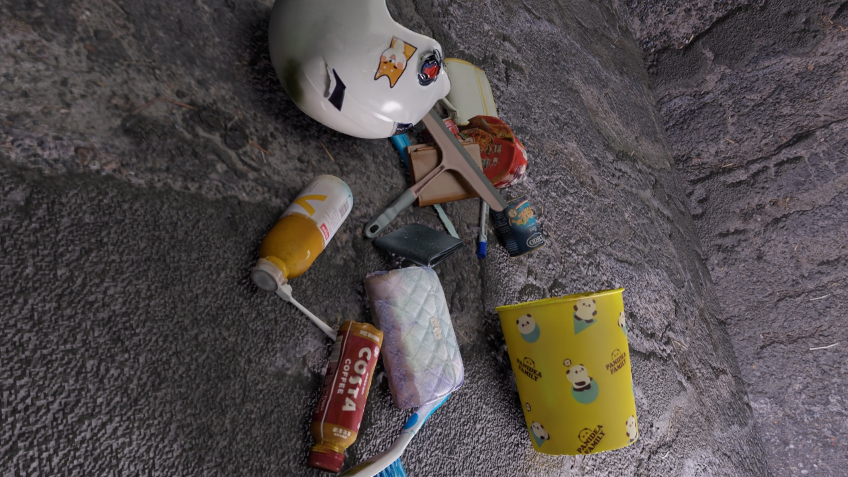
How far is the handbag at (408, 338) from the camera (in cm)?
87.0
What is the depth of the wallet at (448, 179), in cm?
103.8
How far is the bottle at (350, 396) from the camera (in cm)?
73.4
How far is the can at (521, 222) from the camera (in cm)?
121.8
